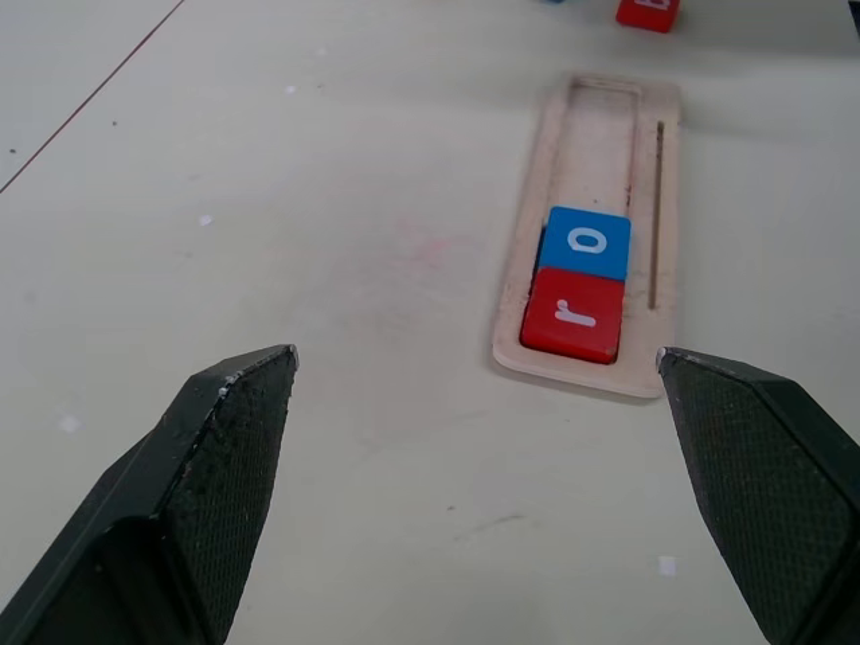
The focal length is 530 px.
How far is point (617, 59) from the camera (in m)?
0.27
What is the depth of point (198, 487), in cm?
6.4
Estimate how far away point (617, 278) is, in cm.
18.6
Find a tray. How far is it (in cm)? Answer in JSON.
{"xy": [591, 135], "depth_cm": 23.3}
